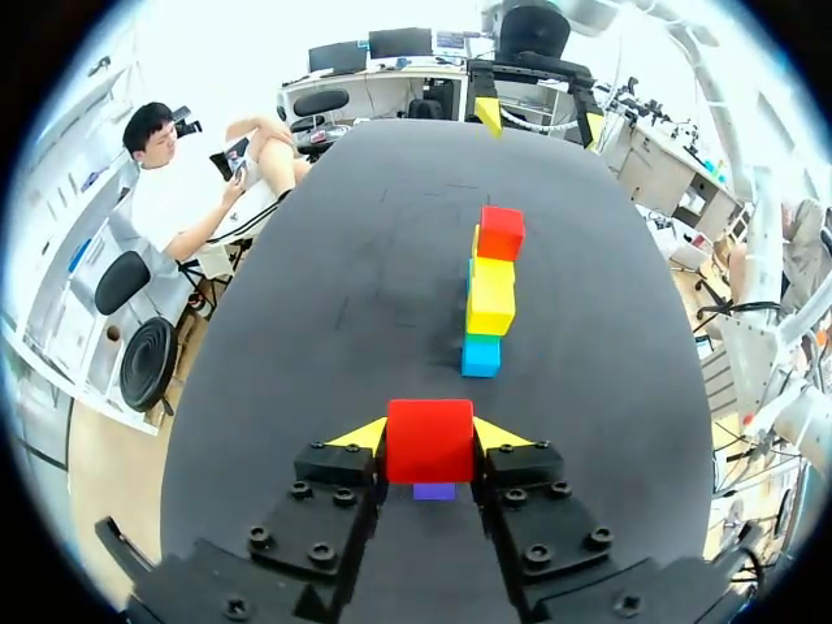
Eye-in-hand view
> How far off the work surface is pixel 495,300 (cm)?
8.9
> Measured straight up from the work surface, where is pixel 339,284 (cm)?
0.0
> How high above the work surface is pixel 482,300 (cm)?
8.9
